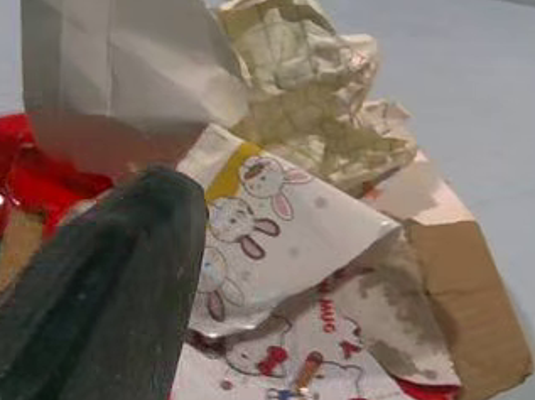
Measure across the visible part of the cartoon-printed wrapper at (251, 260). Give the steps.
True size ≈ 6.0 cm
Opposite edges: (209, 337), (301, 171)
Apparent size = √((301 − 209)² + (337 − 171)²) = 190 px
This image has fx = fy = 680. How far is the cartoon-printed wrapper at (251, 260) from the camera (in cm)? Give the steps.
Depth = focal length × true size ÷ apparent size = 680 × 6.0 ÷ 190 = 21.5 cm
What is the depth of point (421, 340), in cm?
23.7
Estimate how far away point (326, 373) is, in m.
0.226
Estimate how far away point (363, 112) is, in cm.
29.1
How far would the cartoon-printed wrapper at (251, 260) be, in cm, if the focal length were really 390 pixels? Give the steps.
Depth = focal length × true size ÷ apparent size = 390 × 6.0 ÷ 190 = 12.3 cm
